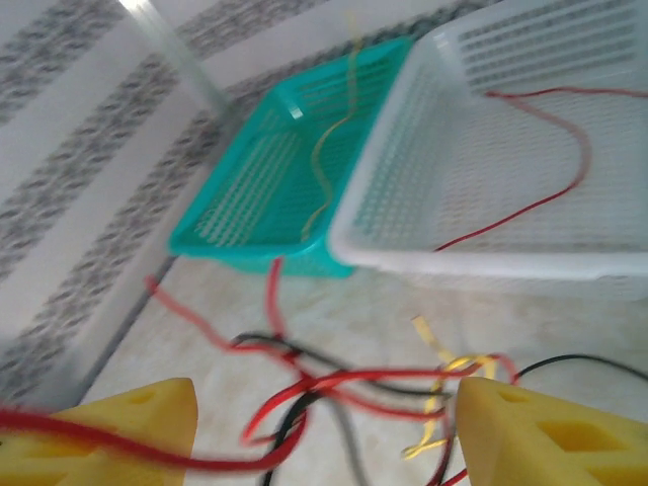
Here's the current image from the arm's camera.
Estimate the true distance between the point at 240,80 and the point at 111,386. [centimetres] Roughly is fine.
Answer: roughly 58 centimetres
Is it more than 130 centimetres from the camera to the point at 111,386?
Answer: nope
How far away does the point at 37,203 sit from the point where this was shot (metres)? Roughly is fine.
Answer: roughly 0.60 metres
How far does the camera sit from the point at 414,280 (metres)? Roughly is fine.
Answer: roughly 0.39 metres
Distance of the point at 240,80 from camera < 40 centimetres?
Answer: nope
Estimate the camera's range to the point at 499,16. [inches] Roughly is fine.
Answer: roughly 17 inches
